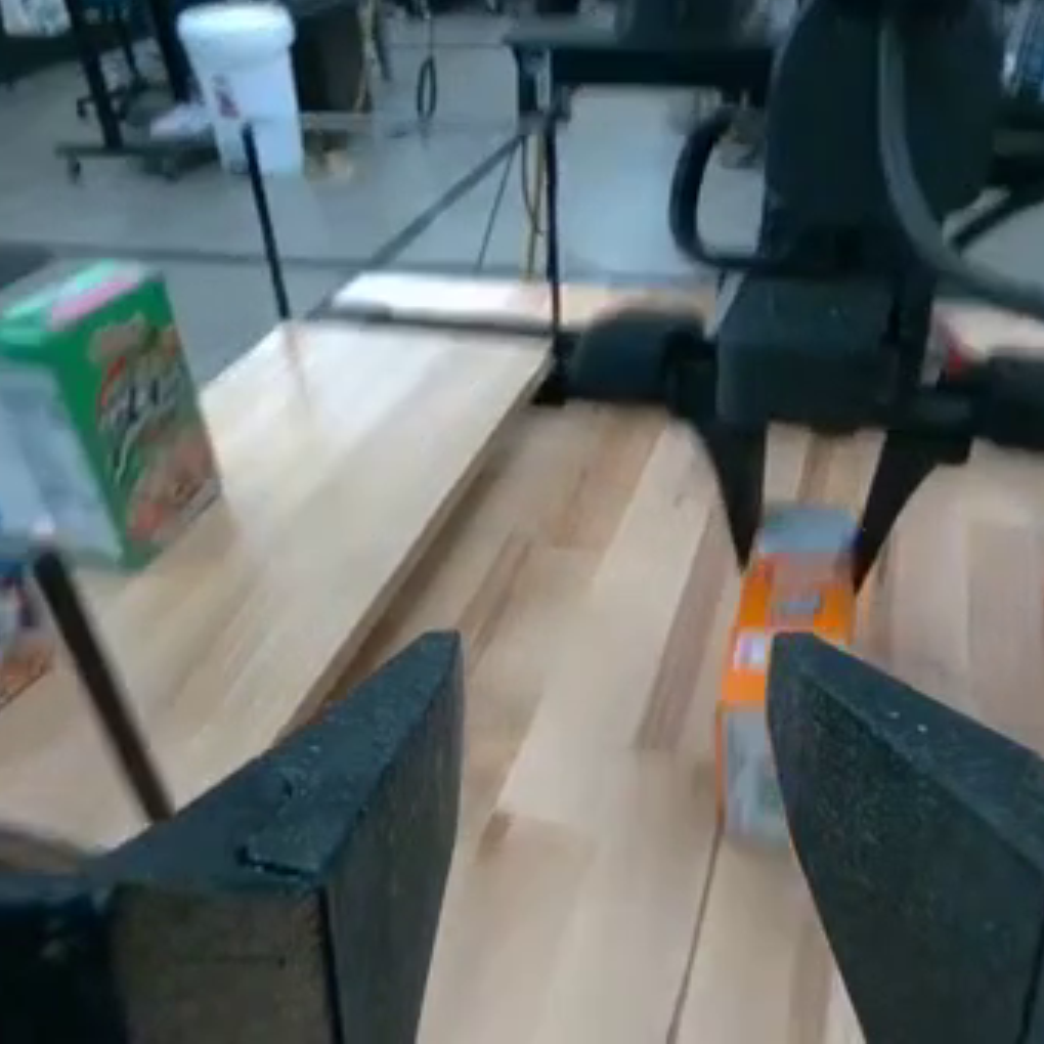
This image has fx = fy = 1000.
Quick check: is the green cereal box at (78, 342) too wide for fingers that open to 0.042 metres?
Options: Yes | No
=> Yes
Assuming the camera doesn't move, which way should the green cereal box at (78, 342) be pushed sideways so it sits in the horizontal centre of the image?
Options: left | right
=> right
